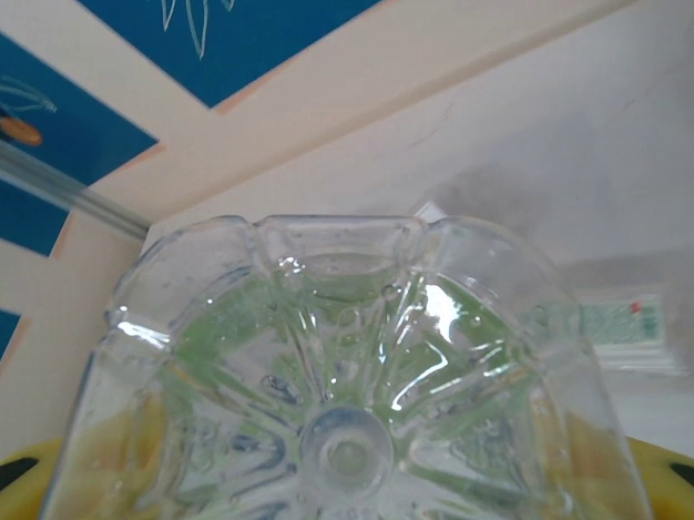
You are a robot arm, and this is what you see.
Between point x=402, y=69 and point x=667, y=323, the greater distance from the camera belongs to point x=402, y=69.
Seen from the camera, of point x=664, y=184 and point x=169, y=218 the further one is point x=169, y=218.
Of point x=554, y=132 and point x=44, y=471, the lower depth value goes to point x=44, y=471.
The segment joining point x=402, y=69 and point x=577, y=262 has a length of 30.0 cm.
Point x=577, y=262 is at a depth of 33.5 cm.
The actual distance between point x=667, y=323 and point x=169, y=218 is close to 80.1 cm.
